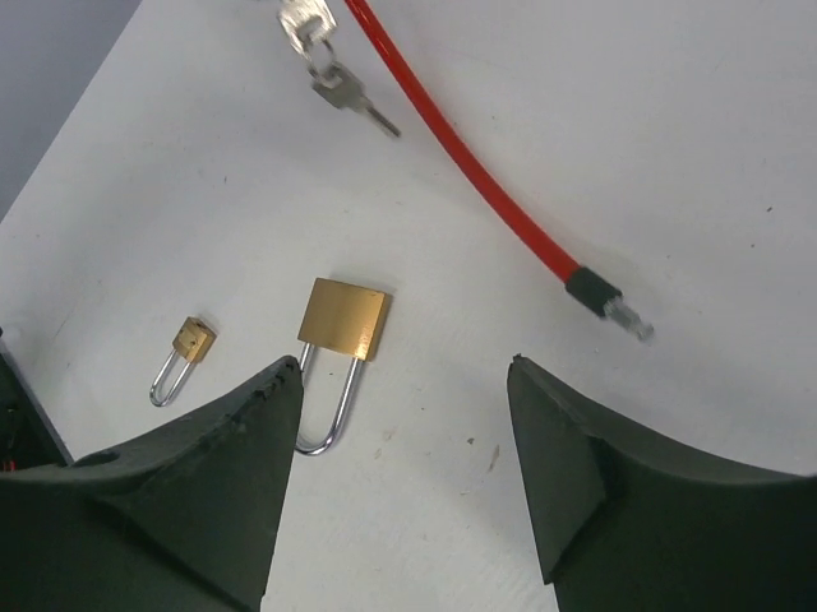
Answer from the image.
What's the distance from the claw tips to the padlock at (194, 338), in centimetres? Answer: Around 28.2 centimetres, I'd say.
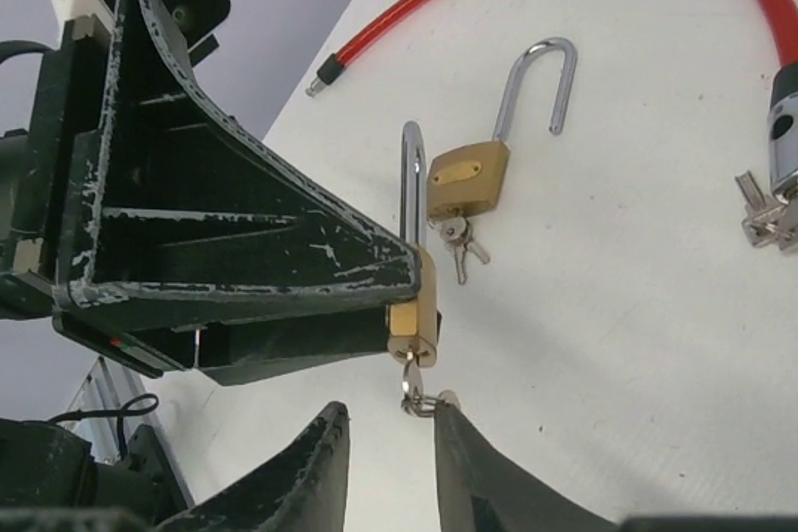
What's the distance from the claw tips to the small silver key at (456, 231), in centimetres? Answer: Around 23.5 centimetres, I'd say.
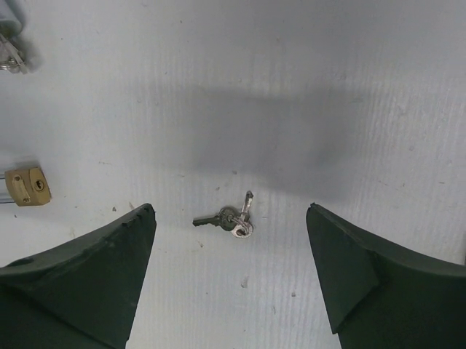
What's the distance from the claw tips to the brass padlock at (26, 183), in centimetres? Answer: Around 16.9 centimetres, I'd say.
